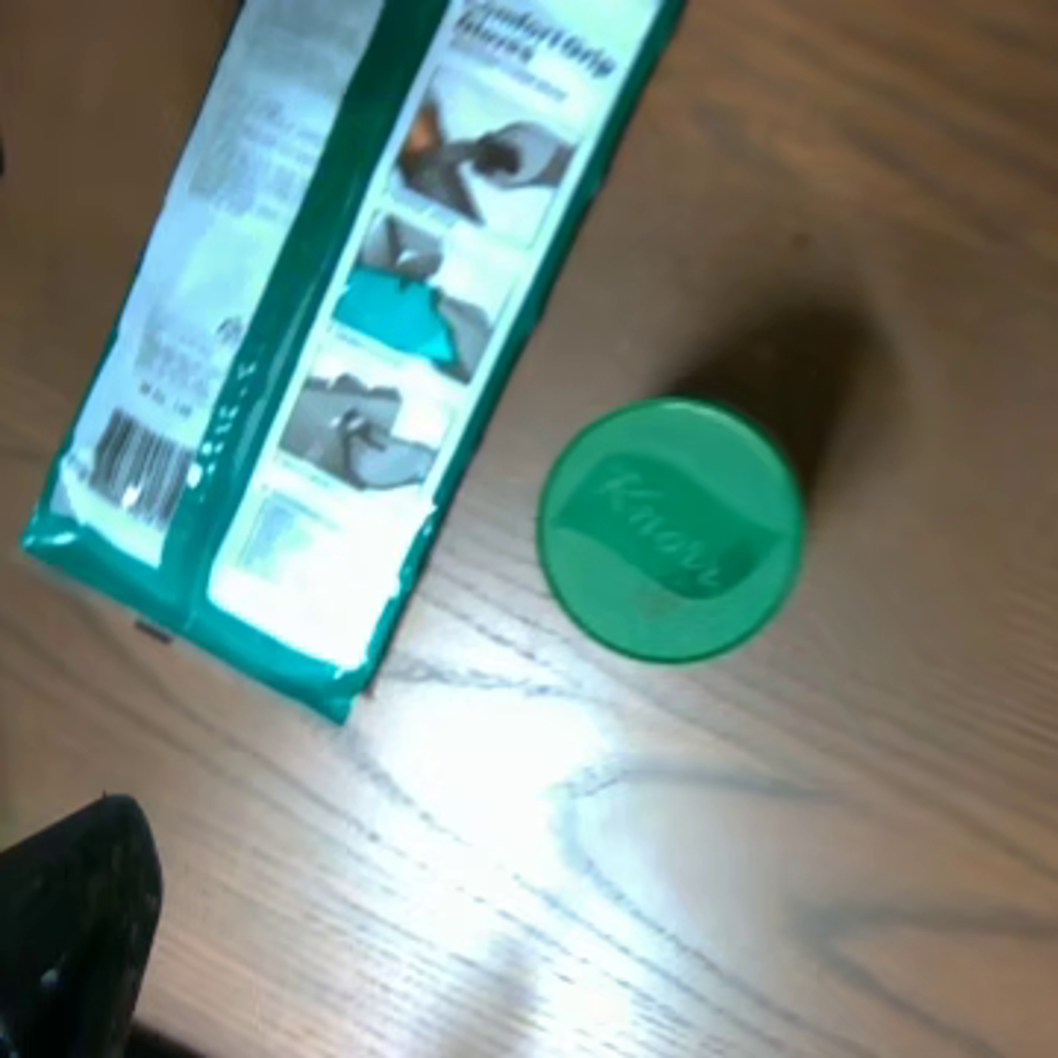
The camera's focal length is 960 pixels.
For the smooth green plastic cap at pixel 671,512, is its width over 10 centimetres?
no
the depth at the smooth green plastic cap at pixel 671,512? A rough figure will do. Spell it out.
twenty-three centimetres
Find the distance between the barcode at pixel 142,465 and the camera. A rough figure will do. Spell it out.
thirty-three centimetres
